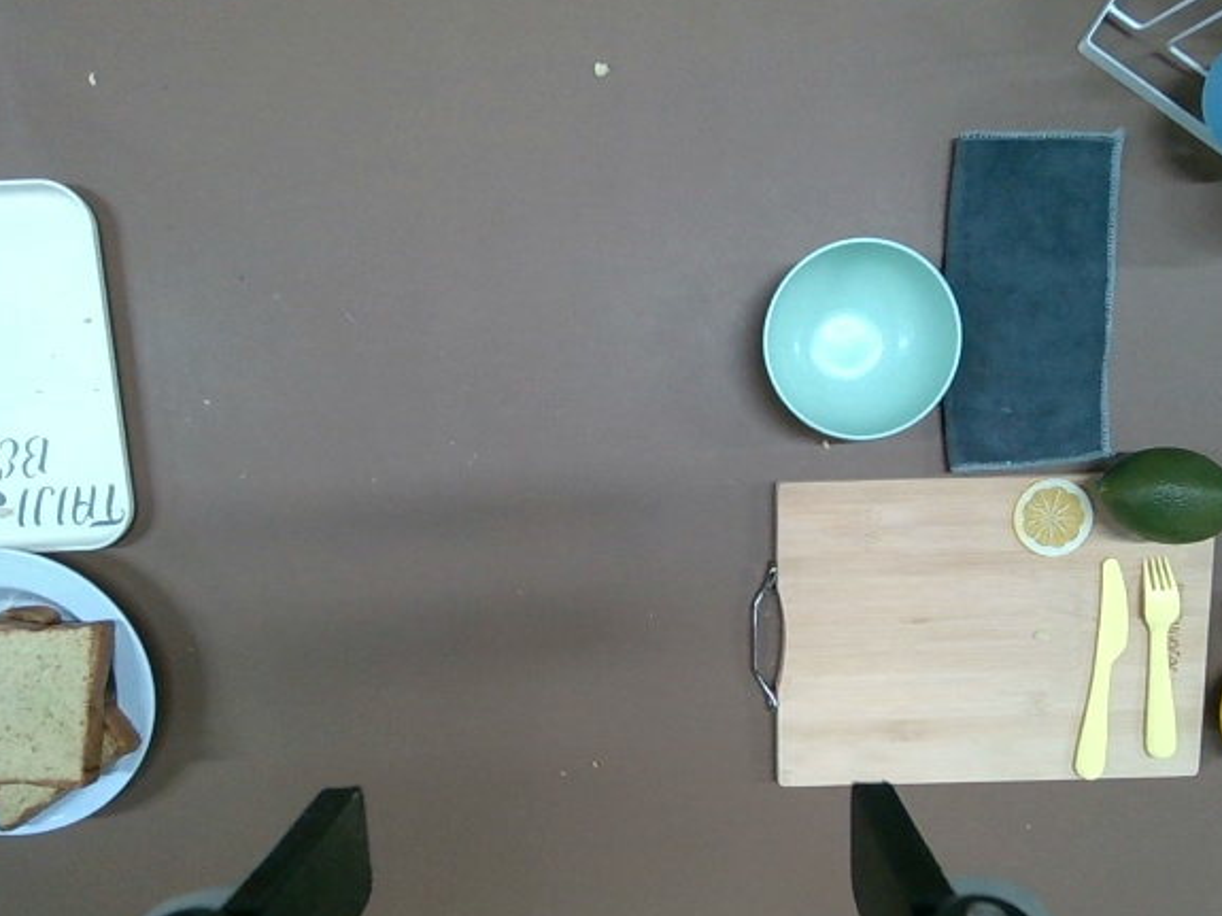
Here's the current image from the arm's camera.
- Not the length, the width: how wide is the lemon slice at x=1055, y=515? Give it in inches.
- 2.2 in
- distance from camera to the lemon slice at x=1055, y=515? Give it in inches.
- 23.8 in
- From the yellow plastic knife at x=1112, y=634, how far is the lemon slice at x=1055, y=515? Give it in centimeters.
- 10.4 cm
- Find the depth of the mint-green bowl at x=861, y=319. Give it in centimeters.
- 58.4 cm
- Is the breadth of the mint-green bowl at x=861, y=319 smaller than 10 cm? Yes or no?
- No
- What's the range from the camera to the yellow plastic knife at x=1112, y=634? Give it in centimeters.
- 61.8 cm
